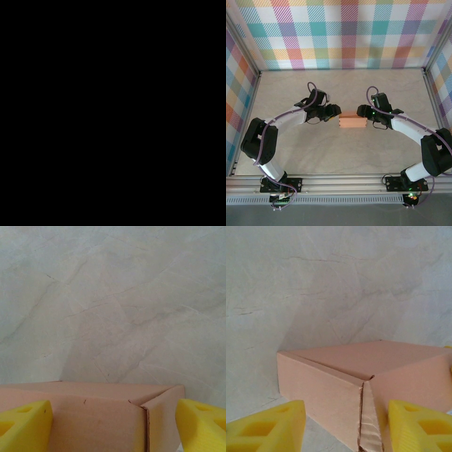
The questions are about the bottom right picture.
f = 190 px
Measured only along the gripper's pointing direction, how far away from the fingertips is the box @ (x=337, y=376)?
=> 1.5 cm
